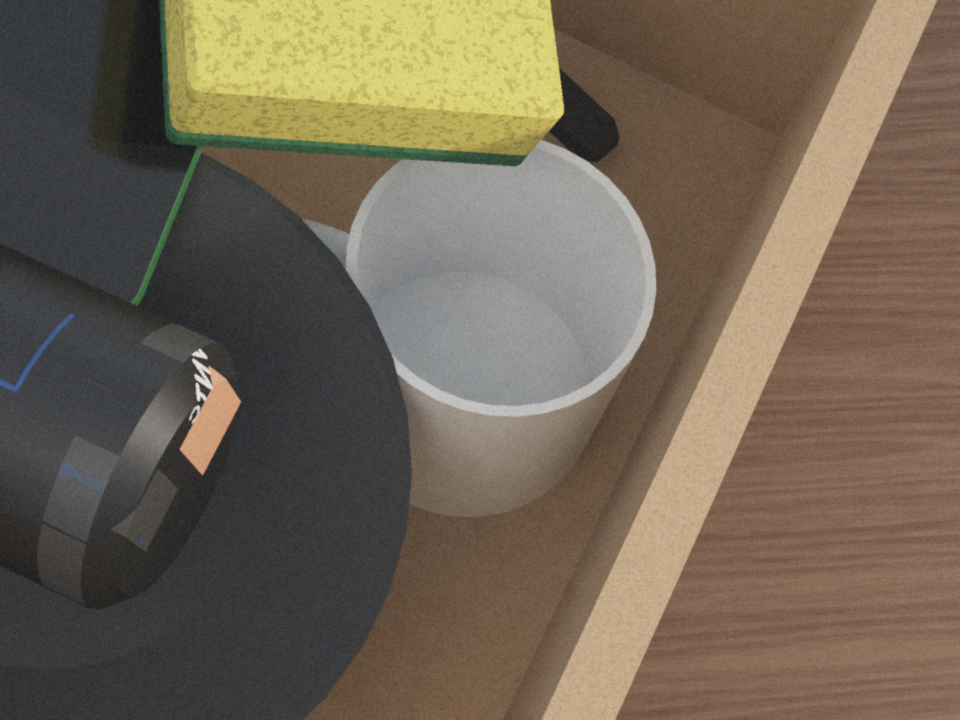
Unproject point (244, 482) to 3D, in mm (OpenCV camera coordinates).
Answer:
(-64, 33, 464)

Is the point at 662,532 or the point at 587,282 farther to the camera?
the point at 587,282

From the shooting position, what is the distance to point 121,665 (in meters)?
0.442

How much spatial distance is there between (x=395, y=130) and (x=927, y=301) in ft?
0.793

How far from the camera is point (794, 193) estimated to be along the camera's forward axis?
16.19 inches

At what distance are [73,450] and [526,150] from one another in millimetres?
162

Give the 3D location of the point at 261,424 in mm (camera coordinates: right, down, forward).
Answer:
(-59, 18, 468)

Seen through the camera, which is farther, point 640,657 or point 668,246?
point 668,246

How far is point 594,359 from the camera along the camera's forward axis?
1.813ft

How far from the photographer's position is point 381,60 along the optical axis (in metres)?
0.429

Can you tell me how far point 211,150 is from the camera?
1.915 ft

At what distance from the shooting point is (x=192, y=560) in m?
0.455

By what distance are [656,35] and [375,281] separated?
0.138 meters

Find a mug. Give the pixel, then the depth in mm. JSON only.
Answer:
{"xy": [500, 316], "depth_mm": 569}

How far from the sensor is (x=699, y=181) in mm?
603

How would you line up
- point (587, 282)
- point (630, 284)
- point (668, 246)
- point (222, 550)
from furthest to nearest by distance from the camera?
point (668, 246), point (587, 282), point (630, 284), point (222, 550)

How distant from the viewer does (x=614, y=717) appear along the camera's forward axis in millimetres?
358

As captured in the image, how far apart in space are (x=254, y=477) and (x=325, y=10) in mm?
126
